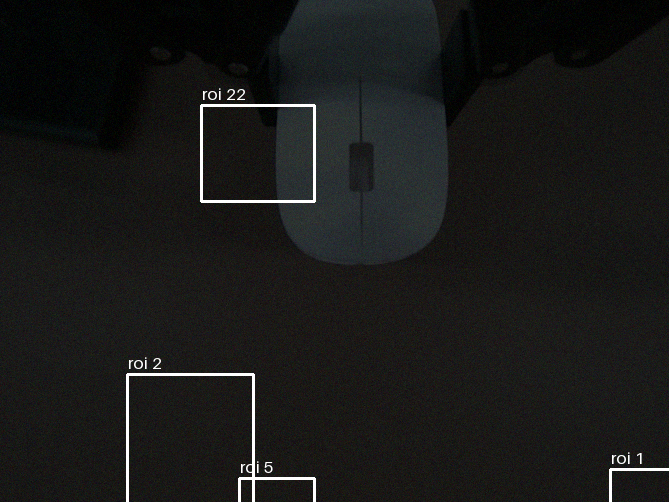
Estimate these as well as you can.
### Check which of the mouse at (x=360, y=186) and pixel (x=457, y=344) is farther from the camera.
pixel (x=457, y=344)

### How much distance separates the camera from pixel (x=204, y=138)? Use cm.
19.9 centimetres

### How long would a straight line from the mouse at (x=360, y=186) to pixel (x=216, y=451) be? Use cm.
13.9 centimetres

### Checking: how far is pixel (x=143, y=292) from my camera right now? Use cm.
19.3 centimetres

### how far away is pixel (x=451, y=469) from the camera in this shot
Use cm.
18.7 centimetres

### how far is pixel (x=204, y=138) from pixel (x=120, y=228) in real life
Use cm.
5.9 centimetres

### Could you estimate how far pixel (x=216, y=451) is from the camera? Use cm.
18.7 centimetres

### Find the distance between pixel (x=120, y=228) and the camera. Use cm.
19.5 centimetres

